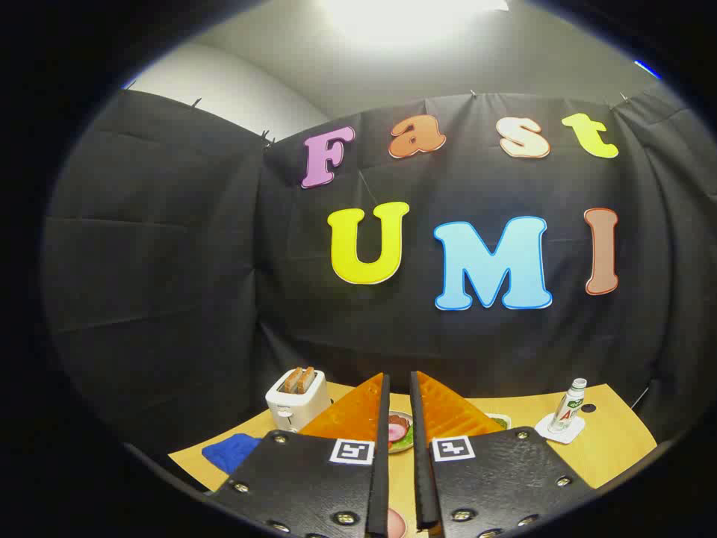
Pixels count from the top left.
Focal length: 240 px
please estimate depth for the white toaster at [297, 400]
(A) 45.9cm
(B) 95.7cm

A

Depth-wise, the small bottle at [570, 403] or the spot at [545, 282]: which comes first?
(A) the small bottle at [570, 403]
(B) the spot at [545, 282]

A

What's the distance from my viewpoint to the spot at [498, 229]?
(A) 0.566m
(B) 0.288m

A

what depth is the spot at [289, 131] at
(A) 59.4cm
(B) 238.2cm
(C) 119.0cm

C

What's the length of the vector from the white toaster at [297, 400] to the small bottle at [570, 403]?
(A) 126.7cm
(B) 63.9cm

B

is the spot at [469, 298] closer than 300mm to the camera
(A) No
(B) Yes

A

